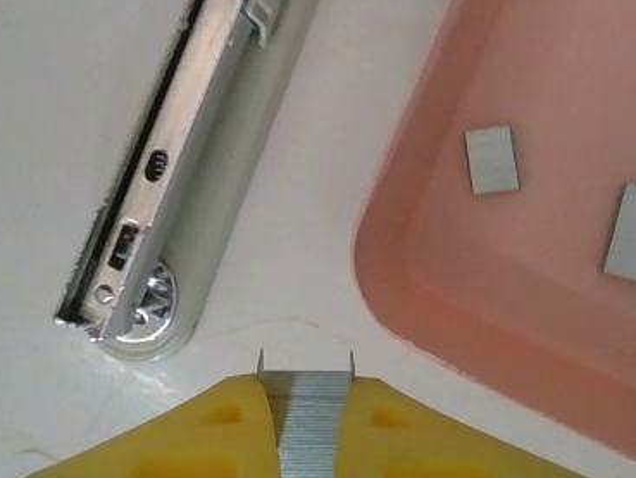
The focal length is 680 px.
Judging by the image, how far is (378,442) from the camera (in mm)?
76

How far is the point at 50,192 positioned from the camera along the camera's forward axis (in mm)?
217

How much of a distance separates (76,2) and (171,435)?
0.590ft

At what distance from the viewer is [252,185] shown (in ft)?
0.659

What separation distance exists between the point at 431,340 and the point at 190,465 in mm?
96

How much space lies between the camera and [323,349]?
0.648ft

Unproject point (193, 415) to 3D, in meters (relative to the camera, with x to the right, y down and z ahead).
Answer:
(-0.015, 0.021, 0.082)

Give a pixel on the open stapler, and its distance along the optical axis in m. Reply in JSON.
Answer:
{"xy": [205, 116], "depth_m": 0.181}

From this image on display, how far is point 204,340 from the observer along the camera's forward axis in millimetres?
206

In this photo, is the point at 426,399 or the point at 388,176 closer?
the point at 388,176

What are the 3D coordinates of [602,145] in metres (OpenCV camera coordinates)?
(0.075, -0.025, 0.178)

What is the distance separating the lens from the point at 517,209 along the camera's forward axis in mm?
183

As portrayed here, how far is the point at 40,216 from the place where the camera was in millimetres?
218

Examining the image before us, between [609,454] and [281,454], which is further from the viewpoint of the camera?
[609,454]

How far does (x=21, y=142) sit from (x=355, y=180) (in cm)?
11.2

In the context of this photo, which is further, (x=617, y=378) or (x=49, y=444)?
(x=49, y=444)

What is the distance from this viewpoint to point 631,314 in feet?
0.581

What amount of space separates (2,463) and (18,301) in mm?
53
